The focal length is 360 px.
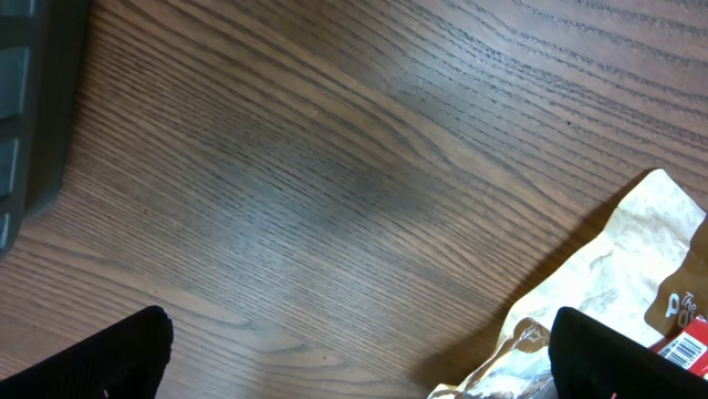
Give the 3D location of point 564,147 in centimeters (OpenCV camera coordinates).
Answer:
(10.5, -2.6, 17.9)

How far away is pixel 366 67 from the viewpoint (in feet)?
0.551

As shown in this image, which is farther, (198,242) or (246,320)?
(246,320)

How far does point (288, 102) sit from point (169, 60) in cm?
5.9

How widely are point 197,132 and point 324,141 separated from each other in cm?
6.6

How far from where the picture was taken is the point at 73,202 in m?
0.204

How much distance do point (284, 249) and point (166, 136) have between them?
88 millimetres

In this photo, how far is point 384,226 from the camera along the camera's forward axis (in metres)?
0.201

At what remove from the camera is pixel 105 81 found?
17.6cm

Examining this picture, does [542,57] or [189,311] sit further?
[189,311]

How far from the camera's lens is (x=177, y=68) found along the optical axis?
6.76 inches

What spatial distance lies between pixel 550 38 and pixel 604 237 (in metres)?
0.104

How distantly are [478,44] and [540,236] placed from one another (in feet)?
0.357

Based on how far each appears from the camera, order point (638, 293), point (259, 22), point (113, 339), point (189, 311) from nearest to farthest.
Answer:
point (113, 339) → point (259, 22) → point (638, 293) → point (189, 311)

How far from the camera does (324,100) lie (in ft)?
0.574

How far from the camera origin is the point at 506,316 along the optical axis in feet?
0.727

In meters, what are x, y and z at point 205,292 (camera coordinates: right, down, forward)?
(-0.095, 0.058, 0.226)

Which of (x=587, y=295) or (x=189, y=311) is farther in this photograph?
(x=189, y=311)

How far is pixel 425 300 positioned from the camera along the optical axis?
0.221 metres

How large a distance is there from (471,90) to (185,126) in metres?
0.144

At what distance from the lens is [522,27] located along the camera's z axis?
0.159 m

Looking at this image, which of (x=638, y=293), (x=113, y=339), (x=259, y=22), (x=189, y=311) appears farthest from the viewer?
(x=189, y=311)

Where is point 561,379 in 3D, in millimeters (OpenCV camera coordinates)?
(51, 44, 88)
